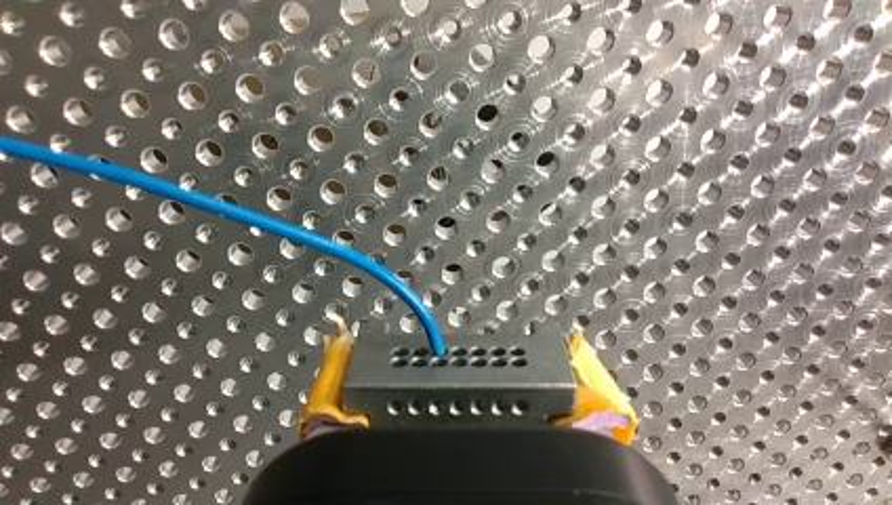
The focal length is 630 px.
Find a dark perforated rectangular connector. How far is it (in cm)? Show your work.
Position in the image: (499, 384)
Opposite edges: (345, 383), (570, 375)
Size in the image = sqrt((570 - 345)^2 + (383 - 375)^2) = 225 px
Physical size ≈ 4.0 cm
Depth = focal length * physical size / size in the image = 630 * 4.0 / 225 = 11.2 cm
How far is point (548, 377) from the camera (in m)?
0.111
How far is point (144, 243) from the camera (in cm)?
24.1
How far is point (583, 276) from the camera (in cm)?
25.8
